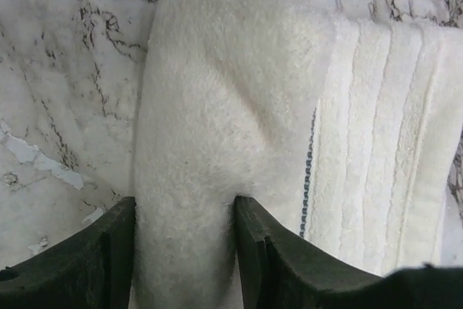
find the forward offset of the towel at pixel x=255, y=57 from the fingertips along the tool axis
roughly 1.1 inches

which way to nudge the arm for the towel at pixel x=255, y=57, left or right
right

